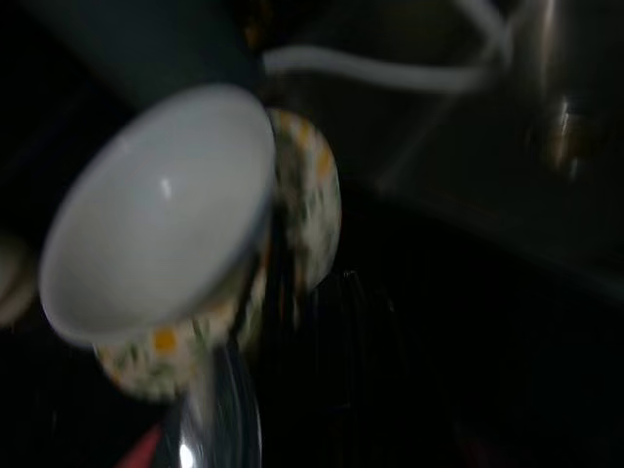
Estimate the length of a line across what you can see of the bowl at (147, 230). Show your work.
Real size ~ 15.5 cm
Opposite edges: (59, 333), (259, 103)
Size in pixels = sqrt((259 - 59)**2 + (333 - 103)**2) = 305 px
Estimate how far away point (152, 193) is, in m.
0.263
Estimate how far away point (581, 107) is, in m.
0.467
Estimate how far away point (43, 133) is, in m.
0.377
